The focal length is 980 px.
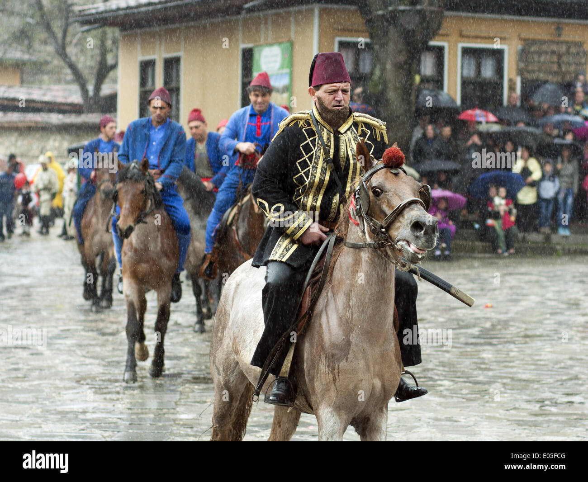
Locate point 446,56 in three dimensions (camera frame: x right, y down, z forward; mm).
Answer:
(4010, -4842, 25688)

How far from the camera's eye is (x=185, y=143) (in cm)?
1029

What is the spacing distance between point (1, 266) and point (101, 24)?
12726 mm

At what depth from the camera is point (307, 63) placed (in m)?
23.7

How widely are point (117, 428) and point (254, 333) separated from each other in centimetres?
241

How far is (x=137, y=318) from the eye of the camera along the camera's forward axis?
9.51m

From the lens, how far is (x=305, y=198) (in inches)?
209

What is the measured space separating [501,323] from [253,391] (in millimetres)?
7230

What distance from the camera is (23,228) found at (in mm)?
31734

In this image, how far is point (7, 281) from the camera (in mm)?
17312

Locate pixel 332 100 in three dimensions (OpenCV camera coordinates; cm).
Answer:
(21, -76, 531)

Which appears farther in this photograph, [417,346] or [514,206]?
[514,206]

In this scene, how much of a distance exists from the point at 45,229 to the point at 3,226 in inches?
102

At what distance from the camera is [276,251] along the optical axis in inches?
208

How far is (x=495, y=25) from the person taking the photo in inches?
1032

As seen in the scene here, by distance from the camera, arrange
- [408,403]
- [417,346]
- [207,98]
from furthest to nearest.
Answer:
[207,98] → [408,403] → [417,346]

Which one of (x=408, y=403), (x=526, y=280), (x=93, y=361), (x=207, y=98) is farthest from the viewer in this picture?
(x=207, y=98)

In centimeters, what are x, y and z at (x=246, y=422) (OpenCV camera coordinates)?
(-29, 109, 591)

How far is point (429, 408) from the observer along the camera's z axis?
26.8 feet

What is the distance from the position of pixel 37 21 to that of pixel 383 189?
52.1 m

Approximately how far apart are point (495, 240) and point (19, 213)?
1760 centimetres

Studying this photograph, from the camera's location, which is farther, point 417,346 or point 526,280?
point 526,280
